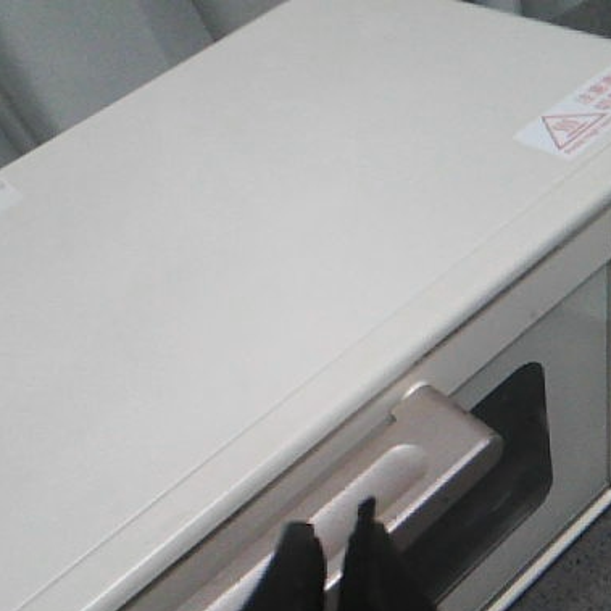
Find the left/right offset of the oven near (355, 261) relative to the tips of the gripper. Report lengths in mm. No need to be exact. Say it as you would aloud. right by eight millimetres
